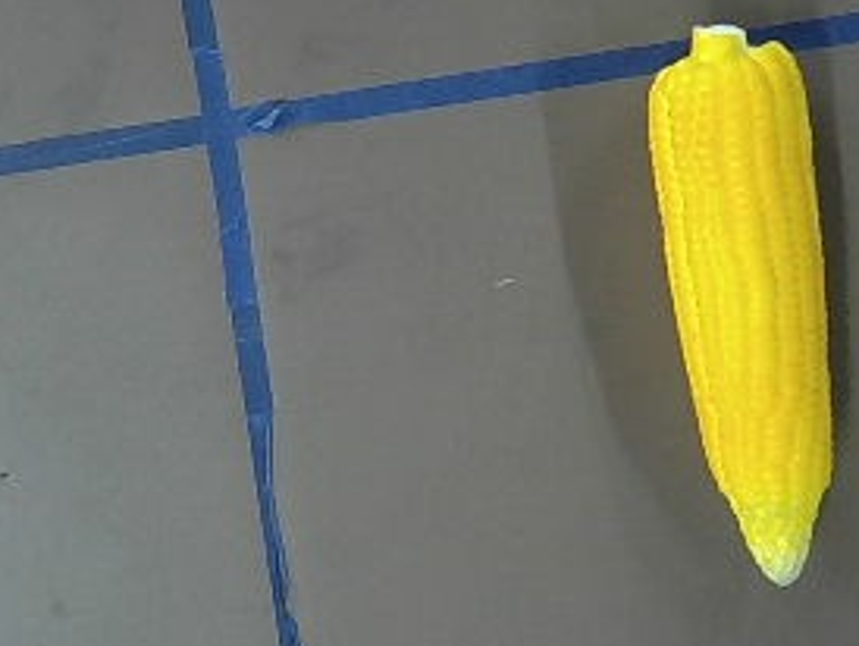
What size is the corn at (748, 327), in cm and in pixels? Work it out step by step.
True span ≈ 18.5 cm
Opposite edges: (719, 25), (773, 578)
Span in pixels = √((773 - 719)² + (578 - 25)²) = 556 px
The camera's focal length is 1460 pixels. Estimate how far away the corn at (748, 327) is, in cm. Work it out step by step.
Depth = focal length × true span / span in pixels = 1460 × 18.5 / 556 = 48.6 cm
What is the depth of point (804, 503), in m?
0.479
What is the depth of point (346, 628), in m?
0.523
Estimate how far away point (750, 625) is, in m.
0.525
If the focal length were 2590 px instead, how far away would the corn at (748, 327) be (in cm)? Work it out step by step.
Depth = focal length × true span / span in pixels = 2590 × 18.5 / 556 = 86.2 cm
